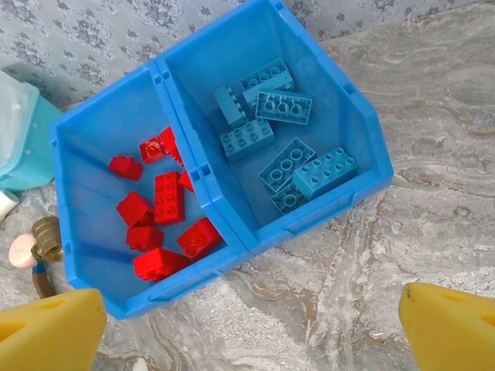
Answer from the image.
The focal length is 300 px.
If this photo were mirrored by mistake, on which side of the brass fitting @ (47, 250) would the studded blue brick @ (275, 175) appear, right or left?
left
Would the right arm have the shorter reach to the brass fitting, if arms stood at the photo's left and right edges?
no
